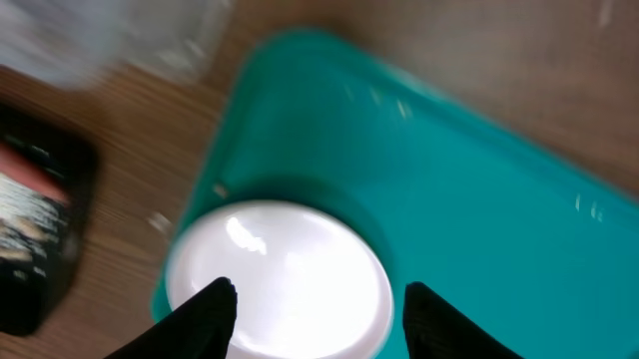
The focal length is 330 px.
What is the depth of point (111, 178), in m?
0.264
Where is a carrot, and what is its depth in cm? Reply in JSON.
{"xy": [25, 170], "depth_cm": 25.0}
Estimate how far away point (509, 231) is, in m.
0.251
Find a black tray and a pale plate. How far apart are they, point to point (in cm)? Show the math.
Black tray: at (40, 250), depth ≈ 29.1 cm
Pale plate: at (281, 279), depth ≈ 27.7 cm
Difference across the image ≈ 22.1 cm
Depth difference = 29.1 - 27.7 = 1.4 cm
Straight-line distance = √(difference across the image² + depth difference²) = √(22.1² + 1.4²) = 22.1 cm
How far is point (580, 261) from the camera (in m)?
0.256
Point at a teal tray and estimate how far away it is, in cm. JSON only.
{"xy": [479, 170], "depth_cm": 23.6}
